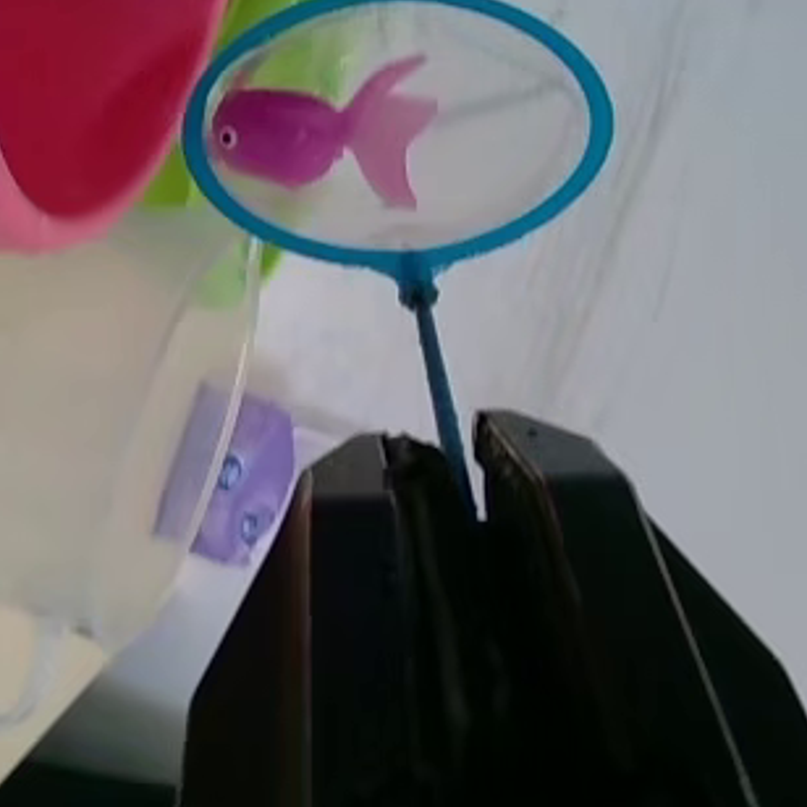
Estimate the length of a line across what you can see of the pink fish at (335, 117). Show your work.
True size ≈ 3.5 cm
Edge pixels: (225, 97), (419, 133)
Size in pixels = √((419 − 225)² + (133 − 97)²) = 197 px
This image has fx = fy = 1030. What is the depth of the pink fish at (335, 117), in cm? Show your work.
Distance from the camera = focal length × true size / size in pixels = 1030 × 3.5 / 197 = 18.3 cm
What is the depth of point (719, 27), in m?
0.610
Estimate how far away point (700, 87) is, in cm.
62.1
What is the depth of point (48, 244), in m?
0.181
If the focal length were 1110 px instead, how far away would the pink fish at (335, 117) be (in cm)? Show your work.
Distance from the camera = focal length × true size / size in pixels = 1110 × 3.5 / 197 = 19.7 cm
